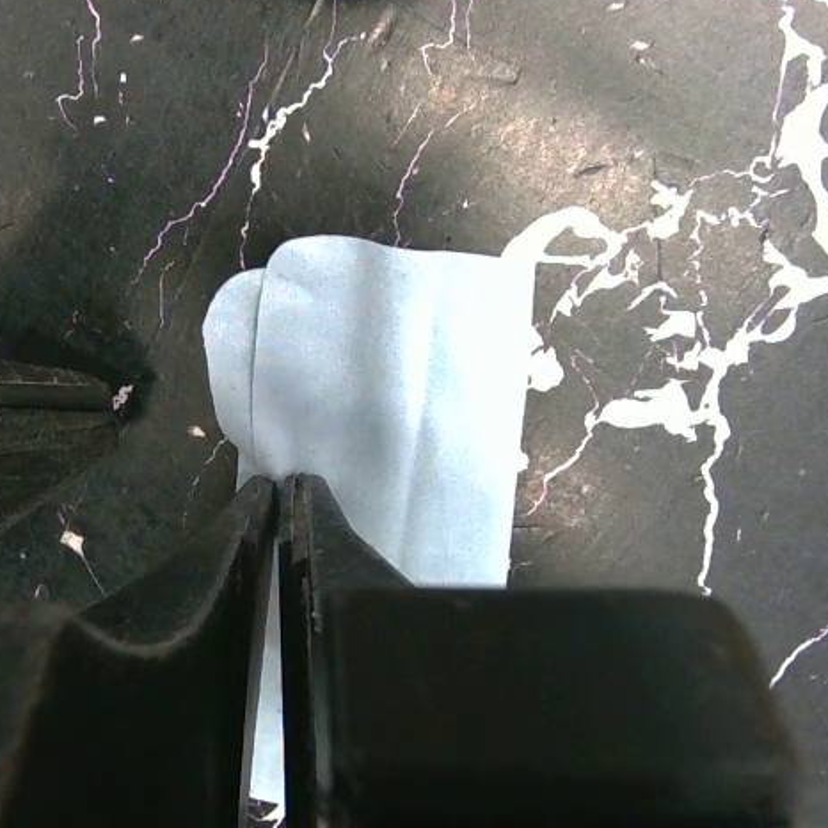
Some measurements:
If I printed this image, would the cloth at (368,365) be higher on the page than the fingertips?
Yes.
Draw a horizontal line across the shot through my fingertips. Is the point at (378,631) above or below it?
Below.
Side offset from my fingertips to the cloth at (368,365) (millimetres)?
Right: 19 mm.
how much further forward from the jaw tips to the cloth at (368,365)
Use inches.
Roughly 0.6 in.
